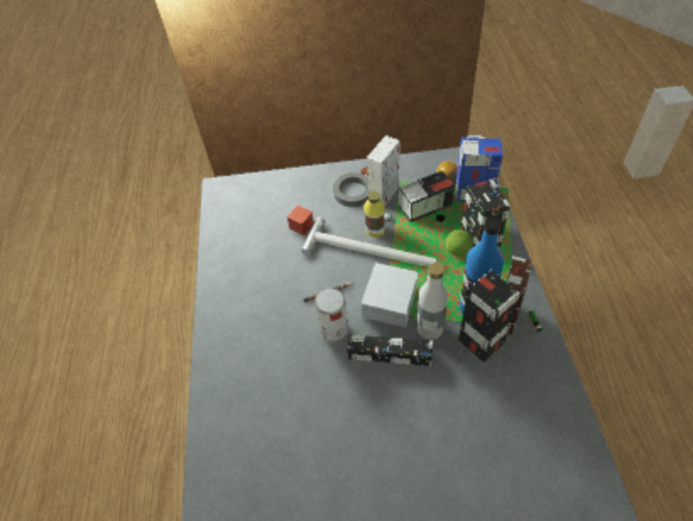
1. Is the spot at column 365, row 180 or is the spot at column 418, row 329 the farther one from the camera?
spot at column 365, row 180
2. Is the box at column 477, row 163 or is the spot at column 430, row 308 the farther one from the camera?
box at column 477, row 163
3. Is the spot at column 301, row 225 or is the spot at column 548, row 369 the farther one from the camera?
spot at column 301, row 225
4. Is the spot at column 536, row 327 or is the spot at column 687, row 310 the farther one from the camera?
spot at column 687, row 310
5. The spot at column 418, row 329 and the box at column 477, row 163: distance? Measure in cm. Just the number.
45
